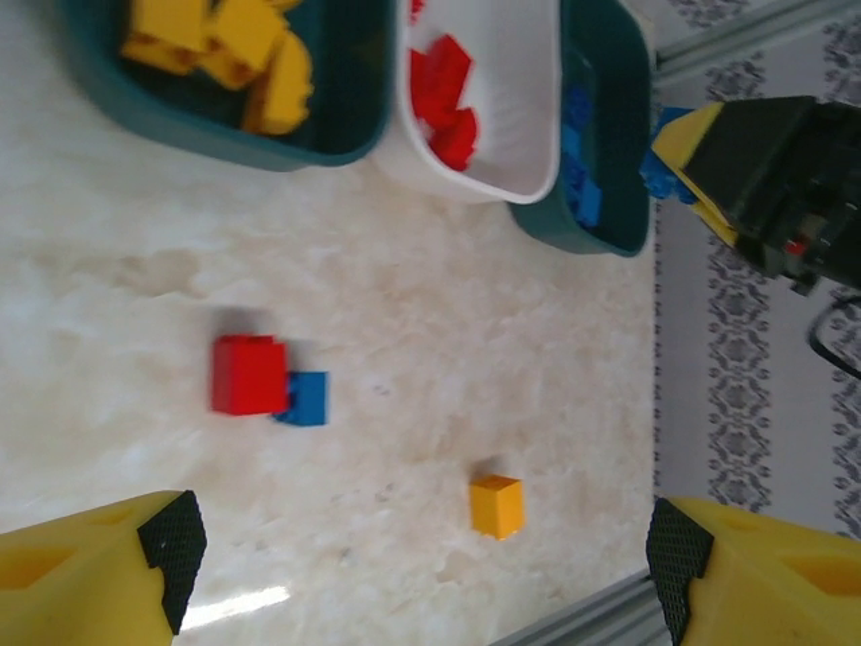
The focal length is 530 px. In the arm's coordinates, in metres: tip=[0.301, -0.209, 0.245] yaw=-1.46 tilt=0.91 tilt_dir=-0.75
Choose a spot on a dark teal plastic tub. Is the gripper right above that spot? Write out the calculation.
Dark teal plastic tub: at (357, 84)
Spot straight below the gripper: (99, 422)
Error right in the image ≈ 0.117 m
Error up in the image ≈ 0.200 m
Image right, in the arm's axes = (cos(yaw), sin(yaw)) = (cos(-1.46), sin(-1.46)) = (0.111, -0.994)
Image up, in the arm's axes = (-sin(yaw), cos(yaw)) = (0.994, 0.111)
Move = error right × image right + error up × image up = 0.117 × (0.111, -0.994) + 0.200 × (0.994, 0.111) = (0.212, -0.094) m
New position = tip + move = (0.301, -0.209) + (0.212, -0.094) = (0.513, -0.303) m
Distance to move = √(0.212² + (-0.094)²) = 0.232 m
Lined up (within 0.02 m)? 0.232 ≥ 0.02, so no
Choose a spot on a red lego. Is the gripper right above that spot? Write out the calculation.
Red lego: at (249, 364)
Spot straight below the gripper: (99, 422)
Error right in the image ≈ 0.062 m
Error up in the image ≈ 0.029 m
Image right, in the arm's axes = (cos(yaw), sin(yaw)) = (cos(-1.46), sin(-1.46)) = (0.111, -0.994)
Image up, in the arm's axes = (-sin(yaw), cos(yaw)) = (0.994, 0.111)
Move = error right × image right + error up × image up = 0.062 × (0.111, -0.994) + 0.029 × (0.994, 0.111) = (0.036, -0.058) m
New position = tip + move = (0.301, -0.209) + (0.036, -0.058) = (0.337, -0.267) m
Distance to move = √(0.036² + (-0.058)²) = 0.068 m
Lined up (within 0.02 m)? 0.068 ≥ 0.02, so no
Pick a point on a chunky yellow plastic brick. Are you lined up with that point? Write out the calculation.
Chunky yellow plastic brick: at (166, 39)
Spot straight below the gripper: (99, 422)
Error right in the image ≈ 0.010 m
Error up in the image ≈ 0.185 m
Image right, in the arm's axes = (cos(yaw), sin(yaw)) = (cos(-1.46), sin(-1.46)) = (0.111, -0.994)
Image up, in the arm's axes = (-sin(yaw), cos(yaw)) = (0.994, 0.111)
Move = error right × image right + error up × image up = 0.010 × (0.111, -0.994) + 0.185 × (0.994, 0.111) = (0.185, 0.011) m
New position = tip + move = (0.301, -0.209) + (0.185, 0.011) = (0.486, -0.198) m
Distance to move = √(0.185² + 0.011²) = 0.185 m
Lined up (within 0.02 m)? 0.185 ≥ 0.02, so no
